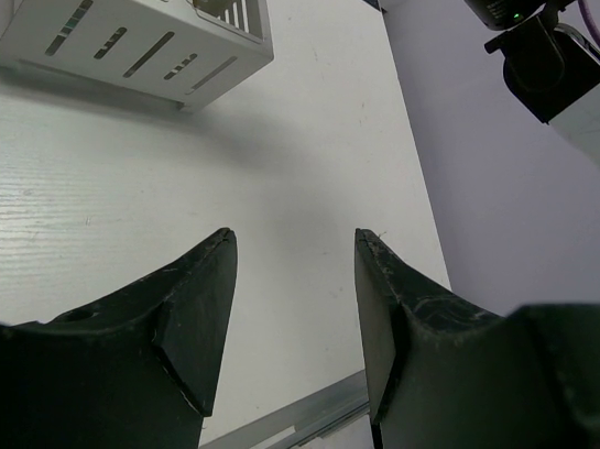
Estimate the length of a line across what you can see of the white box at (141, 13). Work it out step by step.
Actual span ≈ 19.7 cm
Edges: (14, 7), (267, 20)
Span in pixels = √((267 − 14)² + (20 − 7)²) = 253 px
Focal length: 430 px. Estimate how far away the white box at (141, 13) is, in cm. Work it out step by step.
Depth = focal length × actual span / span in pixels = 430 × 19.7 / 253 = 33.5 cm
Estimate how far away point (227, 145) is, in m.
0.498
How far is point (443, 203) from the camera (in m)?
0.892
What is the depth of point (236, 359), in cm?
43.0
